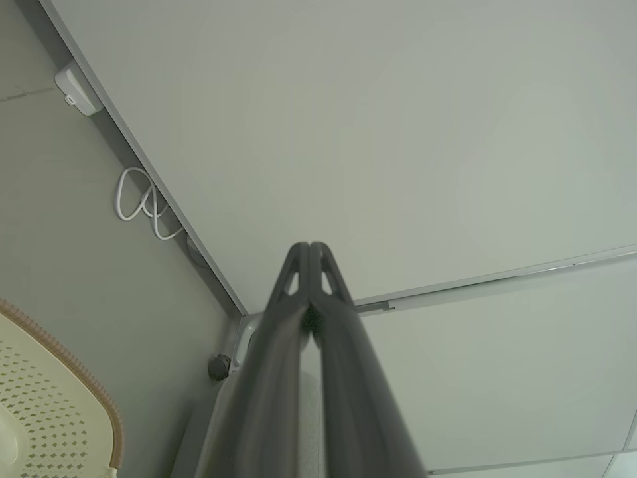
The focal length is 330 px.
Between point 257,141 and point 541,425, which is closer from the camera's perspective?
point 257,141

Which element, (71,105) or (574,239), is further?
(574,239)

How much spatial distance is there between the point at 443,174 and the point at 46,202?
0.762 metres

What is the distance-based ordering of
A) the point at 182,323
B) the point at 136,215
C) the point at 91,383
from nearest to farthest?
the point at 91,383
the point at 136,215
the point at 182,323

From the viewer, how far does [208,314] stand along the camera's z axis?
933 millimetres

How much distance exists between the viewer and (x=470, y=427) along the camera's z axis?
131.0 centimetres

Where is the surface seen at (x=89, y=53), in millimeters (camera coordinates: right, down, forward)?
(-433, -352, 587)

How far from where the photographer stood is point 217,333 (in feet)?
3.140

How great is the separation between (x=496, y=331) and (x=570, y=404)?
555 millimetres

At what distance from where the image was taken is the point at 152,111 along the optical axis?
0.649m

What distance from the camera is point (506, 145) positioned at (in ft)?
2.139

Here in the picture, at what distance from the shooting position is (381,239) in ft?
2.655

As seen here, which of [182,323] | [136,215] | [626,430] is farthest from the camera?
[626,430]

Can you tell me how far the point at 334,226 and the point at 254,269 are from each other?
25.9cm

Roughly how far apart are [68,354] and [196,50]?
1.732 ft

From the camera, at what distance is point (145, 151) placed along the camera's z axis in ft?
2.296

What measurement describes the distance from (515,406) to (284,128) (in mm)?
1285

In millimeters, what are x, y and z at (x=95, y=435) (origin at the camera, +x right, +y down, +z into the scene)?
(-288, 255, 412)

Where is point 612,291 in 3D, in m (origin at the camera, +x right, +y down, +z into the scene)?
(0.792, 0.143, 0.850)

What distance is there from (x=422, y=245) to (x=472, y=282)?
0.198 m

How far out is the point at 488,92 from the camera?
1.954 feet

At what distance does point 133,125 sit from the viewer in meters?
0.667

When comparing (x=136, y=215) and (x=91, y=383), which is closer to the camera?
(x=91, y=383)
